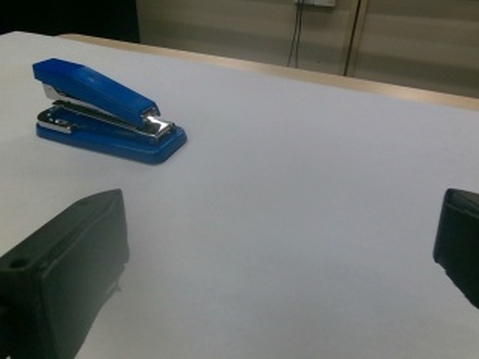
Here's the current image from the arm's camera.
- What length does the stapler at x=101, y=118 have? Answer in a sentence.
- The true length of the stapler at x=101, y=118, not its pixel size, is 126 mm.
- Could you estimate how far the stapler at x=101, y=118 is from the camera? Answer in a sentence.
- Along the camera's viewing axis, the stapler at x=101, y=118 is 269 mm out.
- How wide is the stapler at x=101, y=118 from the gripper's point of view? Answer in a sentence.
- The real-world width of the stapler at x=101, y=118 is close to 58 mm.
